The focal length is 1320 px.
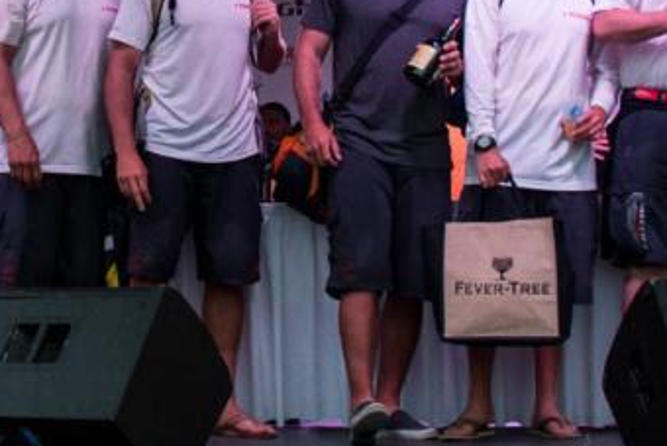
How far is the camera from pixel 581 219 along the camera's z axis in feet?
12.0

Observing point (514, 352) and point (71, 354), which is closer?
point (71, 354)

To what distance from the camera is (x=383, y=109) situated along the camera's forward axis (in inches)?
143

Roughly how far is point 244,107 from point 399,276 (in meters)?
0.64

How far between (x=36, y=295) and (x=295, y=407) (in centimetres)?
142

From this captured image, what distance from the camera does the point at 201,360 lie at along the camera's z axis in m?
2.93

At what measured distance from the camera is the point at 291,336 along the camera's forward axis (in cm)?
417

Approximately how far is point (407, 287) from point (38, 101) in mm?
1154

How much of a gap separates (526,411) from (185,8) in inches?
61.6

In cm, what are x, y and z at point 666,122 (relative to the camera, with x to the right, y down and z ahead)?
(88, -27, 360)

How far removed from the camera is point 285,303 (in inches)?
164

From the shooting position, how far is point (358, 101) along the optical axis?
3.68 meters

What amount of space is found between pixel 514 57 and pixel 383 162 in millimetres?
460

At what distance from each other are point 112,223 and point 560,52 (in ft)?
4.37

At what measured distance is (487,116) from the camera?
3.63 metres

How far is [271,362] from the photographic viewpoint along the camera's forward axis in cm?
417

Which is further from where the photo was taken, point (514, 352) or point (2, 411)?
point (514, 352)

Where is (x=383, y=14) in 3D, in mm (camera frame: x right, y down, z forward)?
(137, -577, 3686)

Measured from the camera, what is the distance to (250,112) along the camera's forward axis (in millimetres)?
3725

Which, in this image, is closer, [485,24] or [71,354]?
[71,354]

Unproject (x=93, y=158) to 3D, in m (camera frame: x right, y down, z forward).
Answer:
(-0.68, -0.18, 3.68)
